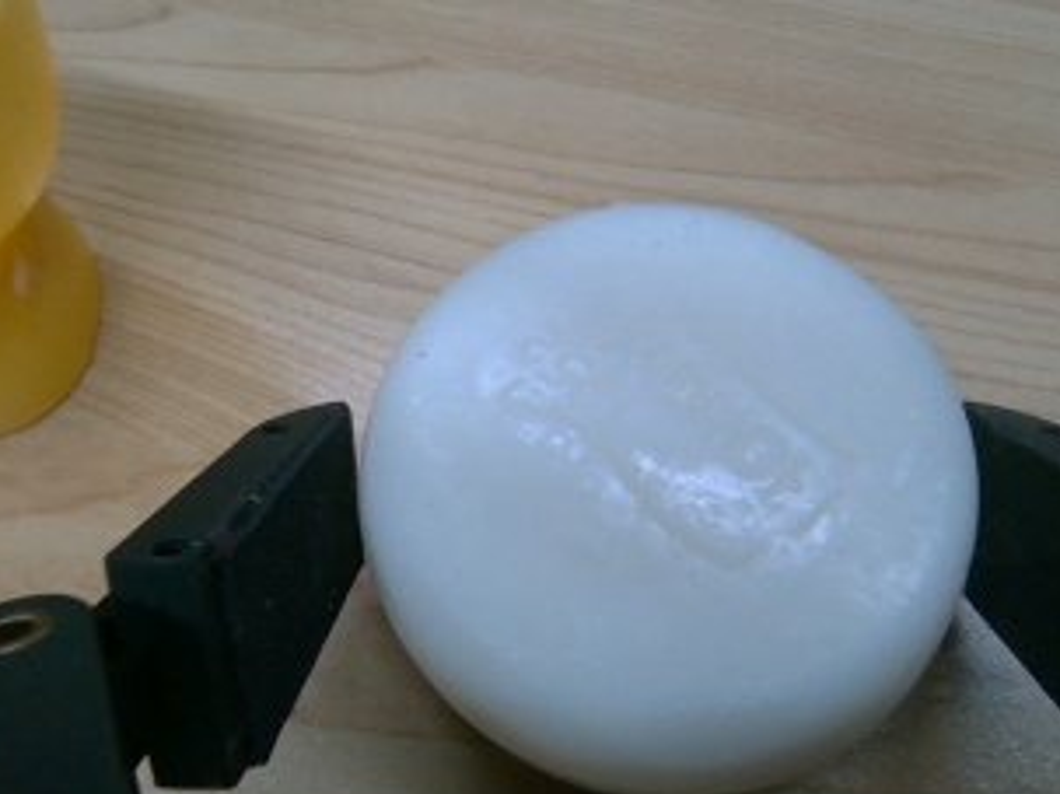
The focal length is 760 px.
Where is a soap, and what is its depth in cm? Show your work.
Pixel: (673, 487)
Edge pixels: (421, 322), (913, 680)
Size in the image = √((913 - 421)² + (680 - 322)²) = 608 px
Actual size ≈ 5.5 cm
Distance = focal length · actual size / size in the image = 760 · 5.5 / 608 = 6.9 cm
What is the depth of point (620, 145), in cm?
14.7
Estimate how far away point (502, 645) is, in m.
0.062
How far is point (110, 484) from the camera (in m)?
0.116
